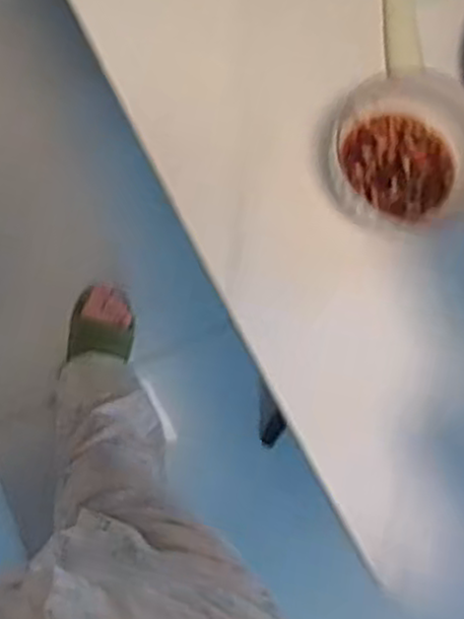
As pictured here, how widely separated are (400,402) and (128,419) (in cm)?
52.2

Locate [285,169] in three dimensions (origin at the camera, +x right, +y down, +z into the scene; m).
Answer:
(0.041, -0.111, 0.588)

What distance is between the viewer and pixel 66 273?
4.359 feet

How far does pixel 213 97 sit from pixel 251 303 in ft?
0.565

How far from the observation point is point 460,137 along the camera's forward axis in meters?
0.586

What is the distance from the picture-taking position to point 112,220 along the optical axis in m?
1.324

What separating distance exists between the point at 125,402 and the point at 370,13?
65.4 centimetres

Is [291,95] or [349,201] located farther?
[291,95]

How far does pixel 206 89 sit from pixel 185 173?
80 millimetres

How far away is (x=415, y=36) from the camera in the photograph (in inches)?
24.22

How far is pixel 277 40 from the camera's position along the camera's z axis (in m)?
0.622

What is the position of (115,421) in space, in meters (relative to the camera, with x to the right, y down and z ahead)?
(-0.159, 0.148, 1.012)

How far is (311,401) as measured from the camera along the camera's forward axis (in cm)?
58.2

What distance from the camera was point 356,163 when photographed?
1.914ft

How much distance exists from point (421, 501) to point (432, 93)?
0.309 metres

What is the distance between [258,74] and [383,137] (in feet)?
0.377

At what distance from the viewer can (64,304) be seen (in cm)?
133.2

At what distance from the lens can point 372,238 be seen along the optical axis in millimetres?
593

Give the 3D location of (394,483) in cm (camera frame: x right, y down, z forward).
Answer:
(11.6, 12.5, 59.1)
